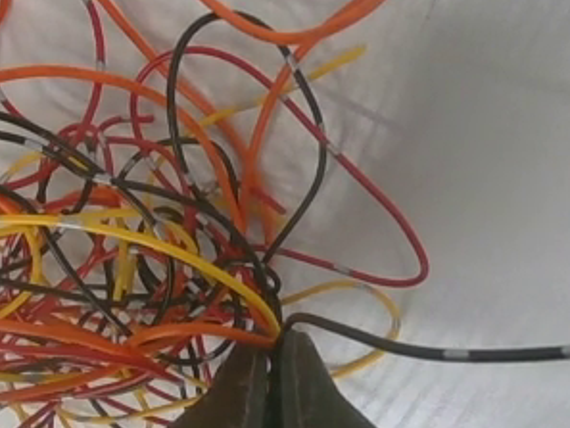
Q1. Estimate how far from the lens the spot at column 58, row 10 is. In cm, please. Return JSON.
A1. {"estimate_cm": 16.3}

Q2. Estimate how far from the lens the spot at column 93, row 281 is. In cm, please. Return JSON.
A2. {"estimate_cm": 17.9}

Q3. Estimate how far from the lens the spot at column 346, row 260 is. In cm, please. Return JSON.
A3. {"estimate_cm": 16.5}

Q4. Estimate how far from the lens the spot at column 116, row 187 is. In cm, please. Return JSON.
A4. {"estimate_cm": 16.2}

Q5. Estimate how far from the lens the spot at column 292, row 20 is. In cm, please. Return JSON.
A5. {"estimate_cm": 14.9}

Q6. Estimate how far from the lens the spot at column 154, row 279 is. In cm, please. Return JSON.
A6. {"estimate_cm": 16.9}

